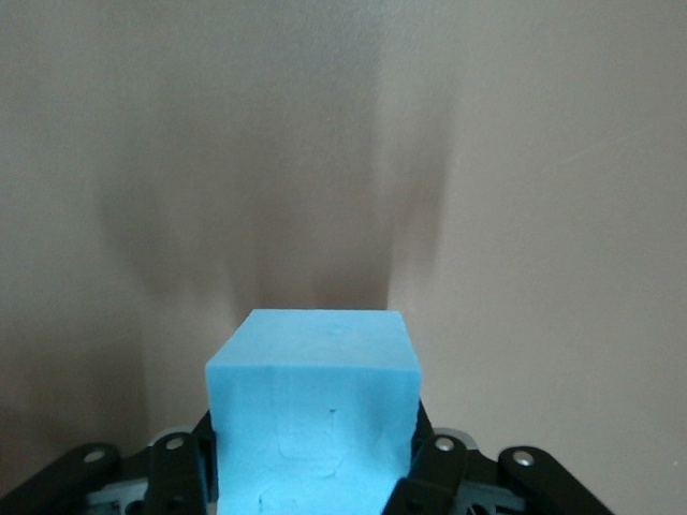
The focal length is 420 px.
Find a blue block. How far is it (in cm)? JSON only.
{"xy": [313, 388], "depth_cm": 11.5}
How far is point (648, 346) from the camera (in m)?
0.21
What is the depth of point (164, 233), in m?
0.18
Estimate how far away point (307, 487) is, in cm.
12.1
